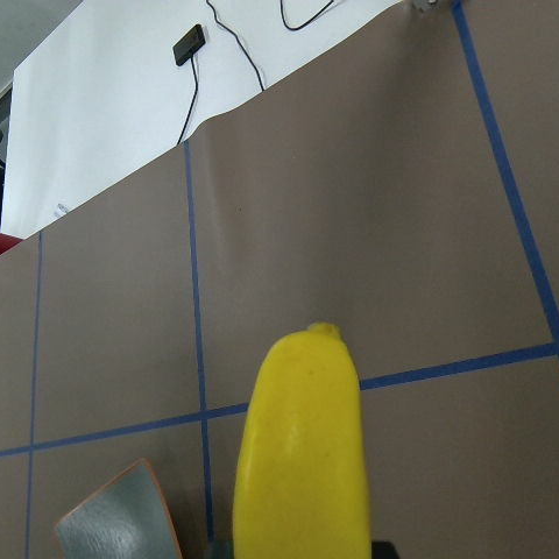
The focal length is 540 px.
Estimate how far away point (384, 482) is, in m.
0.498
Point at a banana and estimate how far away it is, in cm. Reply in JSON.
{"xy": [302, 501], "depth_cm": 13.6}
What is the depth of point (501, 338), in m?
0.458
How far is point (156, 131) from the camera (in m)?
1.038
